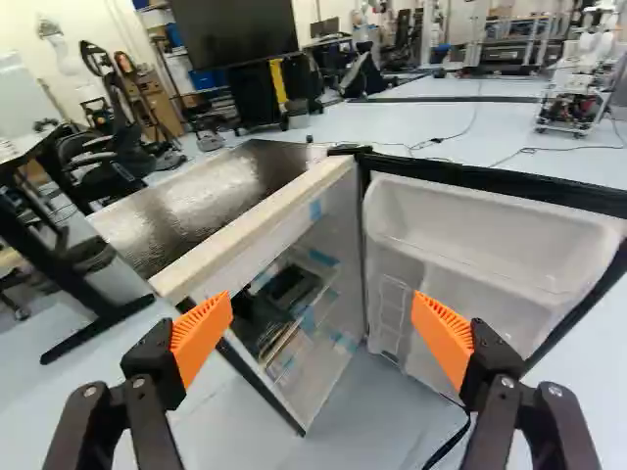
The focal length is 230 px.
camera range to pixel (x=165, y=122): 4.06 m
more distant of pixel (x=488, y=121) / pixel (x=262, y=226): pixel (x=488, y=121)
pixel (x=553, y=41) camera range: 3.68 m
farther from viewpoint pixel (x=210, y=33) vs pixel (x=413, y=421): pixel (x=210, y=33)
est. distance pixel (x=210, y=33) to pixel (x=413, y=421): 4.62 m
